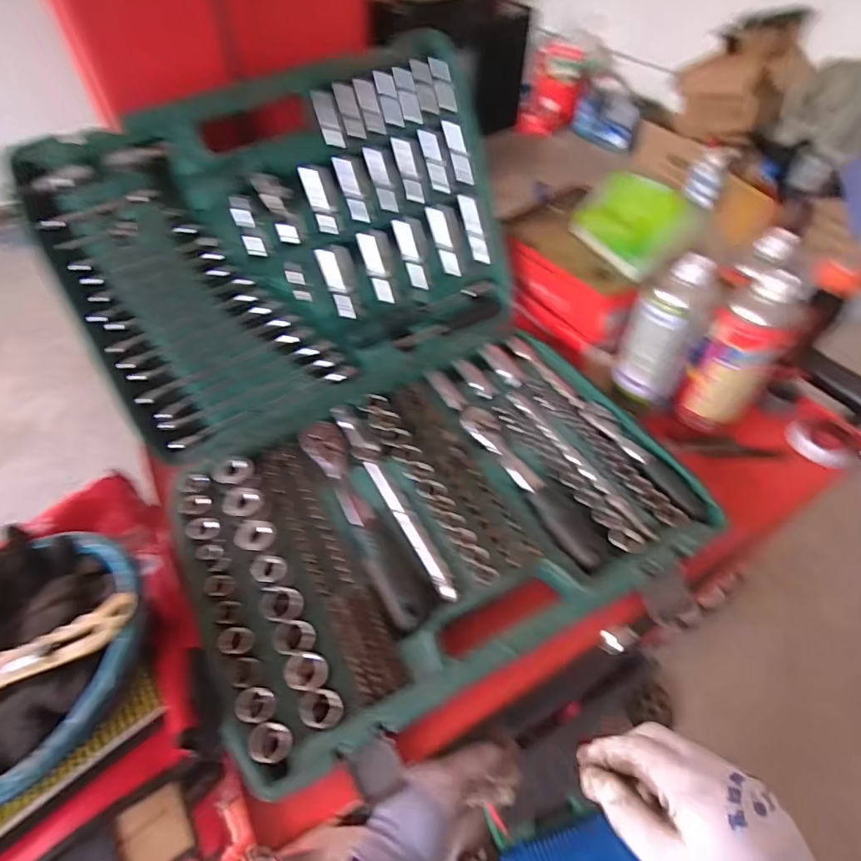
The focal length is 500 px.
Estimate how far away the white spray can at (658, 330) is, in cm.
50.3
